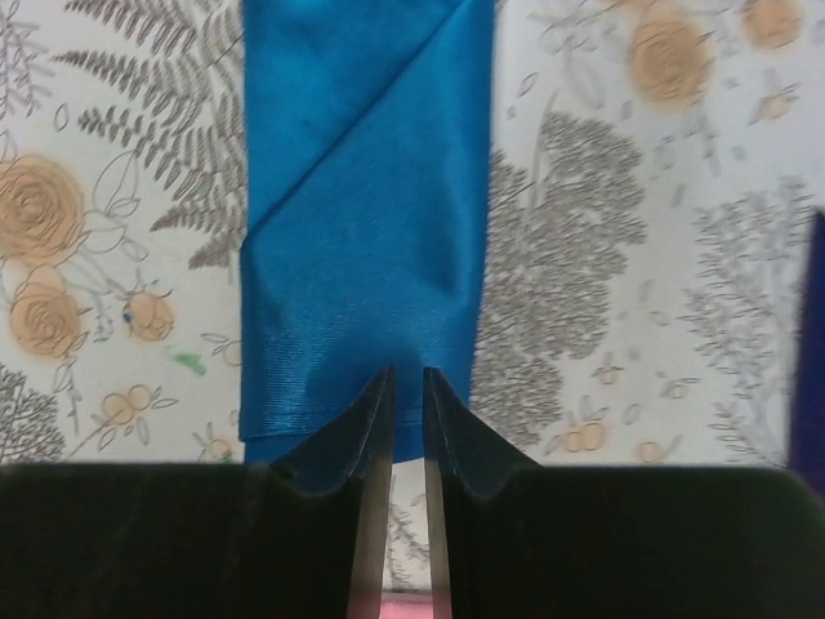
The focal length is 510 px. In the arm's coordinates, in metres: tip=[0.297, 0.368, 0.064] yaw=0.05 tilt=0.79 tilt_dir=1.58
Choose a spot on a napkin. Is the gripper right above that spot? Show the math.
Napkin: at (368, 90)
Spot straight below the gripper: (406, 363)
Gap right in the image ≈ -0.013 m
Gap up in the image ≈ 0.094 m
Image right, in the arm's axes = (cos(yaw), sin(yaw)) = (cos(0.05), sin(0.05)) = (0.999, 0.050)
Image up, in the arm's axes = (-sin(yaw), cos(yaw)) = (-0.050, 0.999)
Move = gap right × image right + gap up × image up = -0.013 × (0.999, 0.050) + 0.094 × (-0.050, 0.999) = (-0.018, 0.093) m
New position = tip + move = (0.297, 0.368) + (-0.018, 0.093) = (0.279, 0.461) m
Length of the move = √((-0.018)² + 0.093²) = 0.095 m
Lined up (within 0.02 m)? 0.095 ≥ 0.02, so no
